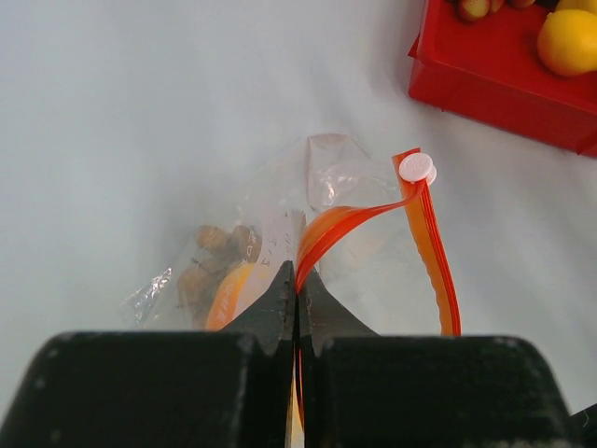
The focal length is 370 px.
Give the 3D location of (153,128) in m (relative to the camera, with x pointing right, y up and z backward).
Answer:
(-0.147, 0.093, -0.367)

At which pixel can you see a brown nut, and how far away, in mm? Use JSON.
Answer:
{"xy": [219, 245], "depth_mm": 335}

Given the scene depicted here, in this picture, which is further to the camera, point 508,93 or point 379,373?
point 508,93

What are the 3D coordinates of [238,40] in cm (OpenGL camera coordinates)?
(-7.0, 20.8, -42.1)

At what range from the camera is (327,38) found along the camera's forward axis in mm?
443

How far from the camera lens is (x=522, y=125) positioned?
16.40 inches

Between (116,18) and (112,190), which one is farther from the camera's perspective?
(116,18)

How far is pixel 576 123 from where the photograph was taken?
1.279 feet

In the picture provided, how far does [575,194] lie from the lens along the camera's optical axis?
1.369ft

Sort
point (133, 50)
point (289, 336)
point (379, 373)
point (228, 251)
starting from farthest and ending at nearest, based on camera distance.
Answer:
point (133, 50)
point (228, 251)
point (289, 336)
point (379, 373)

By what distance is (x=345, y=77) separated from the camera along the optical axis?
0.426m

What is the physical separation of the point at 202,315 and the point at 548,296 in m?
0.344

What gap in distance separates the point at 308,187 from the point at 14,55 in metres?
0.330

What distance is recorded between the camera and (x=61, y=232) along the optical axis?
320 mm

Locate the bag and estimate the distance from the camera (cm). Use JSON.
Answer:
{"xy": [326, 173], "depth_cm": 37.7}

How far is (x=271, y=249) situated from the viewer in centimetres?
33.3

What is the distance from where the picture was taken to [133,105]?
37.3 centimetres

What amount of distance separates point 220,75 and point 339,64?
14.0cm

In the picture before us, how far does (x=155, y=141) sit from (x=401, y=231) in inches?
10.36
